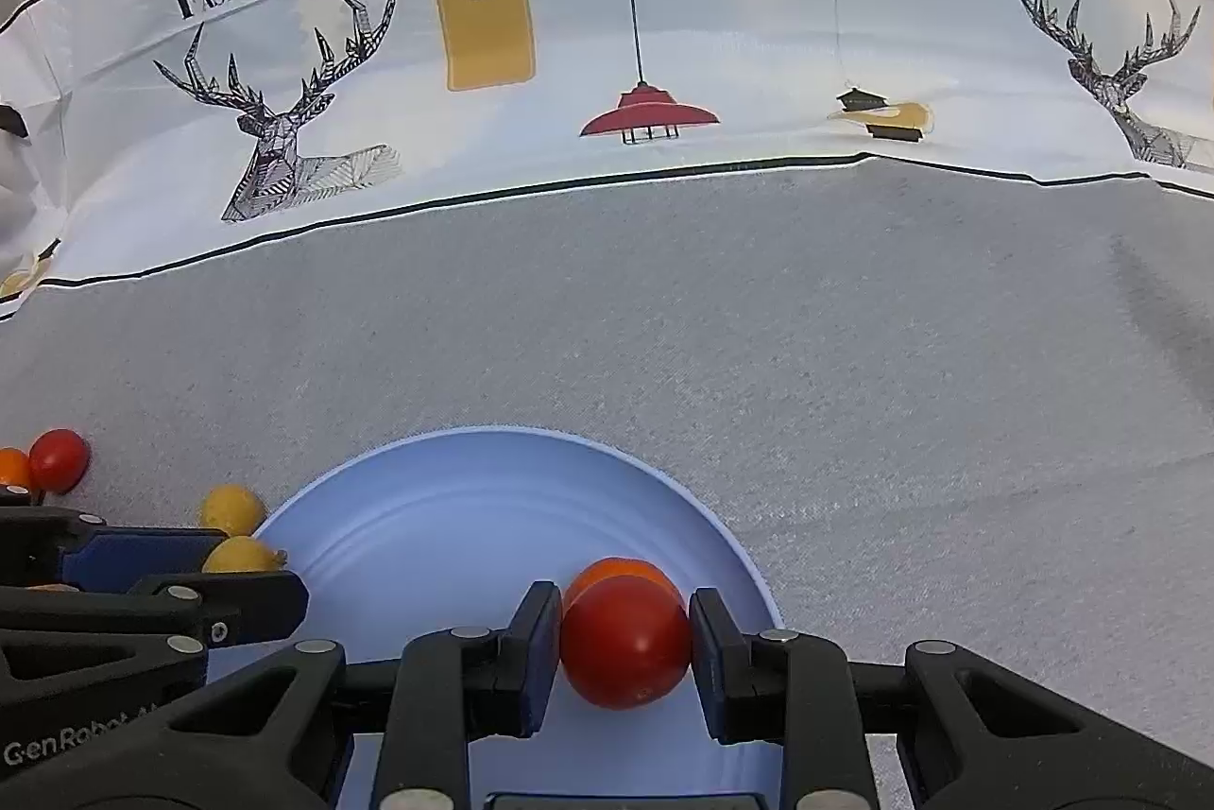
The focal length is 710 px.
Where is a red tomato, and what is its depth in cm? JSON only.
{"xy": [624, 637], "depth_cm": 12.7}
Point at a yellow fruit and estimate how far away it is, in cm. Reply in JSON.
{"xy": [231, 509], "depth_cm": 24.5}
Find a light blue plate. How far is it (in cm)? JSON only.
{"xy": [436, 530], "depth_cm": 24.1}
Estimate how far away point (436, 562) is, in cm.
23.6
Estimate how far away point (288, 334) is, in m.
0.315
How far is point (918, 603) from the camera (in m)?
0.219
